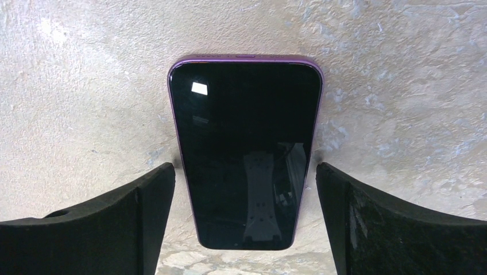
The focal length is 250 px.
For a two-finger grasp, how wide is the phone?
Approximately 7.2 cm
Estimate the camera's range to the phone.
Approximately 11.9 cm
